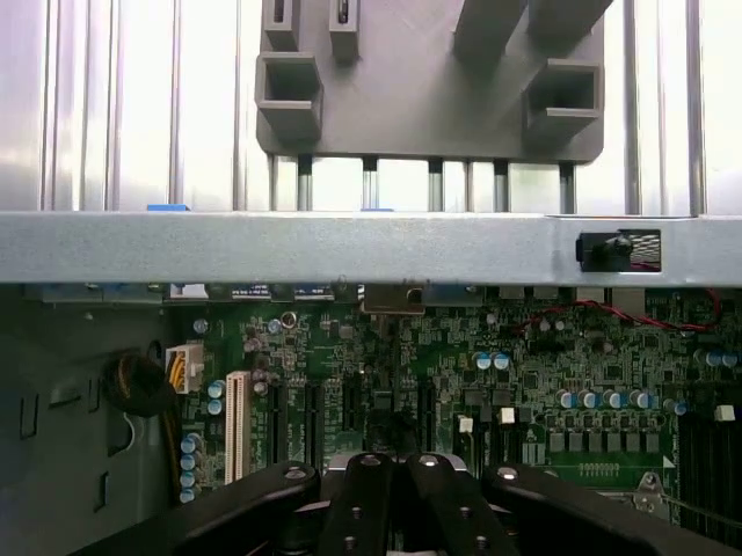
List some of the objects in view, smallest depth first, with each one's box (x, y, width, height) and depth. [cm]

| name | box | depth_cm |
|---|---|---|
| black intrusion switch | [576, 232, 57, 40] | 10.5 |
| black cable bundle | [103, 353, 74, 65] | 19.7 |
| white power connector | [165, 343, 39, 51] | 23.9 |
| white expansion slot | [225, 371, 27, 113] | 24.1 |
| blue capacitor | [603, 390, 22, 19] | 24.2 |
| blue capacitor | [705, 350, 17, 17] | 24.3 |
| blue capacitor | [556, 390, 19, 19] | 24.3 |
| blue capacitor | [180, 489, 16, 15] | 24.3 |
| blue capacitor | [493, 352, 17, 19] | 24.4 |
| blue capacitor | [721, 352, 18, 16] | 24.5 |
| blue capacitor | [180, 453, 17, 18] | 24.5 |
| blue capacitor | [180, 471, 16, 18] | 24.5 |
| blue capacitor | [475, 352, 17, 19] | 24.5 |
| blue capacitor | [181, 433, 22, 21] | 24.5 |
| blue capacitor | [208, 400, 15, 16] | 24.6 |
| blue capacitor | [208, 380, 18, 18] | 24.7 |
| green circuit board | [181, 291, 561, 205] | 24.9 |
| blue capacitor | [267, 319, 16, 16] | 25.4 |

